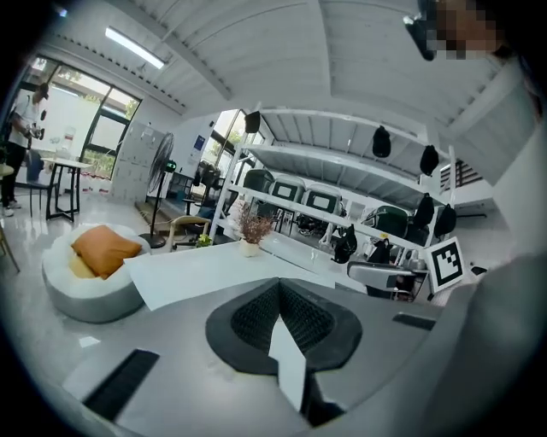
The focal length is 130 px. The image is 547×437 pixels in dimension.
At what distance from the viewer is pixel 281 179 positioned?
1.16 meters

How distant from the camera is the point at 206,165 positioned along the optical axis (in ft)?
12.53

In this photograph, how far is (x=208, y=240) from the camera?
0.93 metres

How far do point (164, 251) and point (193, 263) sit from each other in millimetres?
1464

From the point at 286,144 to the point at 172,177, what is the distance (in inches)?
131.48

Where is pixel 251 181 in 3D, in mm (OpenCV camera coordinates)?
(-247, -355, 1250)

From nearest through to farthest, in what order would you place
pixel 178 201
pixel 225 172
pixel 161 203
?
pixel 161 203 → pixel 178 201 → pixel 225 172

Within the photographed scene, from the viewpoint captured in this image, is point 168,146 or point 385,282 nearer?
point 385,282

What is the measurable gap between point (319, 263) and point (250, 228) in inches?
25.76

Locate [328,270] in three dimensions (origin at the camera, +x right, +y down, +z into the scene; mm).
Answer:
(381, 391, 866)

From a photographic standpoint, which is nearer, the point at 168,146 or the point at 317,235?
the point at 168,146

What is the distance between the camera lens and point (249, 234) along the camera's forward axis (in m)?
0.62

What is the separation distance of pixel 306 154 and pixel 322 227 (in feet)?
14.33

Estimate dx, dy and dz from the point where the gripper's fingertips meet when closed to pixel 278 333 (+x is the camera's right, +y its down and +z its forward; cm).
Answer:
(-0.3, 26.8, 17.4)

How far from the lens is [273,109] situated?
1.04m

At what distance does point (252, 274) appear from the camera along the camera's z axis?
512 millimetres

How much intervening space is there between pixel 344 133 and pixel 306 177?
2.139 ft

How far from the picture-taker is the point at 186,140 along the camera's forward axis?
3.07 metres

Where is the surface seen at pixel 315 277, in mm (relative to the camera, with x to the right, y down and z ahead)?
(220, 342, 666)

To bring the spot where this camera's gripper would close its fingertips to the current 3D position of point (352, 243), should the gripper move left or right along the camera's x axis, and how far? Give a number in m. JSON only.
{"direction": "right", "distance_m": 0.478}

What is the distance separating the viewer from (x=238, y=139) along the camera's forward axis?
16.143 feet

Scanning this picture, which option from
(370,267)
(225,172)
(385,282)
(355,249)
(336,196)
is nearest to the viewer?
(385,282)

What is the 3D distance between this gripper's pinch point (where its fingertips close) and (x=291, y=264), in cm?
68.3

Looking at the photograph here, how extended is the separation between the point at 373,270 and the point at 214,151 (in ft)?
17.77

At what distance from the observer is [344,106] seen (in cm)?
133.8

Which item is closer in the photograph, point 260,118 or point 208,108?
point 260,118

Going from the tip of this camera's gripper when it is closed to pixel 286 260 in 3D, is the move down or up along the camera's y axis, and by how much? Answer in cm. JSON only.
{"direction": "down", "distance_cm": 24.0}
